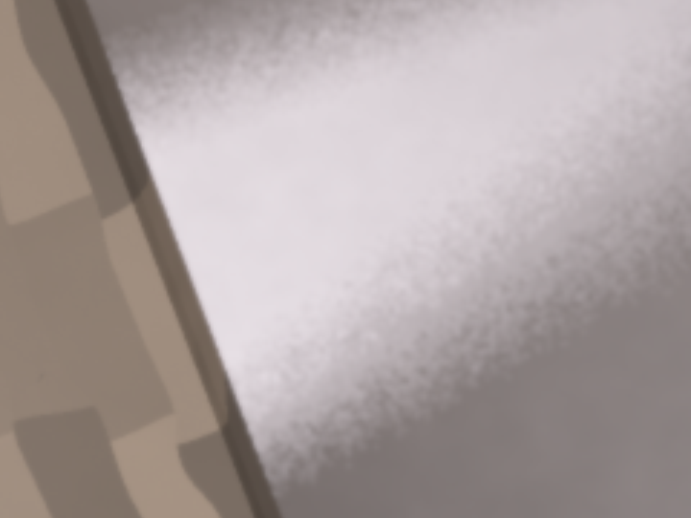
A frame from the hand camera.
<question>What's the 3D distance pixel (453, 473) to pixel (90, 246)? (Unit: millimetres)</question>
<answer>798</answer>
<question>Compute the depth of pixel (272, 516) in camera coordinates. (Unit: millimetres)</question>
<answer>269</answer>
<question>How far does pixel (90, 246) lie from the point of view of this shot? (Unit: millimetres)</question>
<answer>226</answer>
<question>What's the depth of pixel (67, 378) in this frame? (Unit: millimetres)</question>
<answer>236</answer>
<question>Is pixel (453, 473) more remote from the camera than pixel (295, 93)? (yes/no)</question>
<answer>Yes.</answer>
